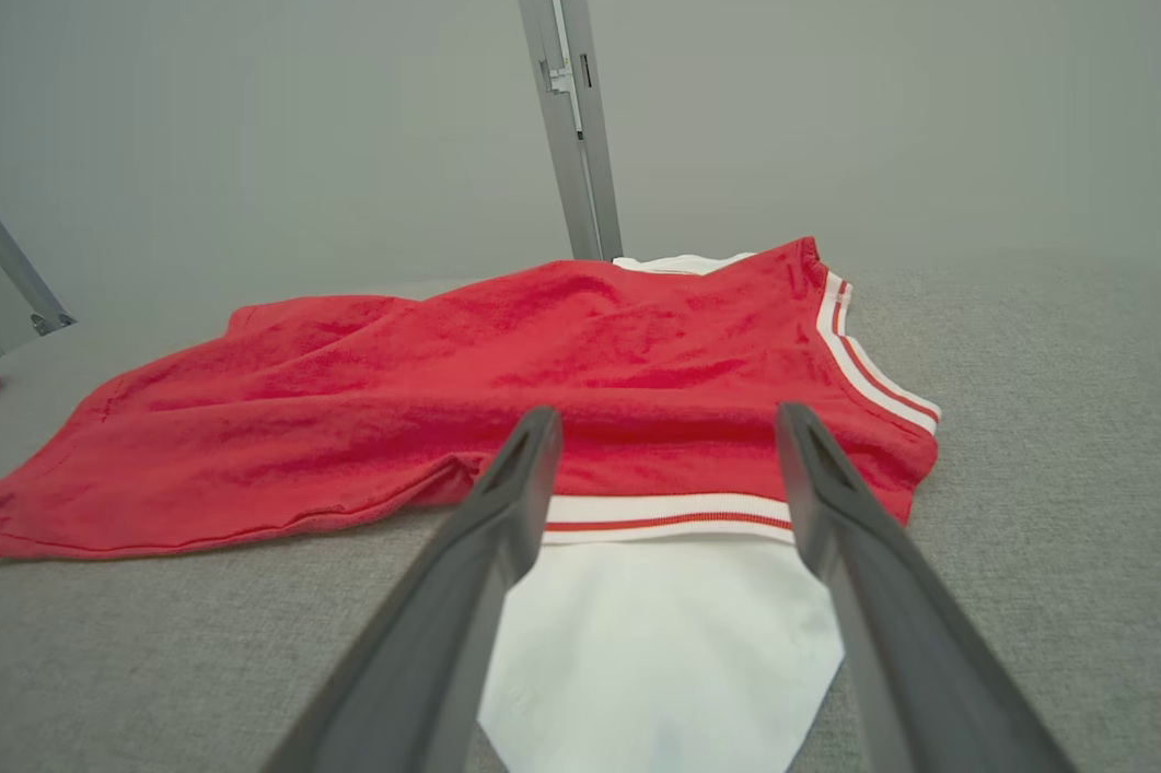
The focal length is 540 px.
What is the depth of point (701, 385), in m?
0.28
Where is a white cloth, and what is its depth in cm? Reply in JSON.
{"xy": [671, 648], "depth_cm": 17.5}
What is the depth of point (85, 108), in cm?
73.2
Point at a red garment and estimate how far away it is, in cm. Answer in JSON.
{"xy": [325, 419], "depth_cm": 25.7}
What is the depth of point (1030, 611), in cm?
17.6
